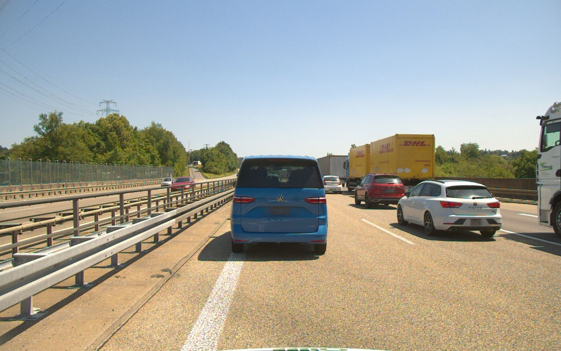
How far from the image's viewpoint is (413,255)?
920cm

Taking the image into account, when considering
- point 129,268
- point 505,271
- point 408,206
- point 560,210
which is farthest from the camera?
point 408,206

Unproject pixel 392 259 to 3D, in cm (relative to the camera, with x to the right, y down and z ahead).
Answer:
(198, 152, 869)

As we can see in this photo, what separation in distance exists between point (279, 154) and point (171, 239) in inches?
125

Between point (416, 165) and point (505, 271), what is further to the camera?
point (416, 165)

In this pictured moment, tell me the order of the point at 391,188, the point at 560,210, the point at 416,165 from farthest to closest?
the point at 416,165
the point at 391,188
the point at 560,210

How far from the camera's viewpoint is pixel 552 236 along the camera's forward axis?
12432 millimetres

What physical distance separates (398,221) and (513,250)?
615 centimetres

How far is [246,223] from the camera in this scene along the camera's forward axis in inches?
345

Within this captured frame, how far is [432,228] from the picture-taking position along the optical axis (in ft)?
40.3

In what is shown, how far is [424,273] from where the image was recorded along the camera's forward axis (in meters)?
7.48

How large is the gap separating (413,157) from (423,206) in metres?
17.4

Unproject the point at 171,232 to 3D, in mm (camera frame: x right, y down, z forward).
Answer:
(-2776, 1380, 11528)

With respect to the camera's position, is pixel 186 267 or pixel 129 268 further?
pixel 186 267

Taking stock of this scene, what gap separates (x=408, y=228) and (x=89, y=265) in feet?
34.9

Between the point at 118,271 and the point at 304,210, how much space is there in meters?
3.40

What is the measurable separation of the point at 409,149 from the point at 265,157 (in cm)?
2270

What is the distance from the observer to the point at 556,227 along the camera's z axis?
12460 mm

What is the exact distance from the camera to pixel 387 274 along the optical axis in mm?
7429

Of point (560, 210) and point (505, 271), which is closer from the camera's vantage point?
point (505, 271)

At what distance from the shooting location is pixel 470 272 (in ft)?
25.0

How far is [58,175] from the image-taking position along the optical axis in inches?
2106

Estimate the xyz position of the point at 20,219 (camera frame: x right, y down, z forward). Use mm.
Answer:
(-5272, 891, 9379)
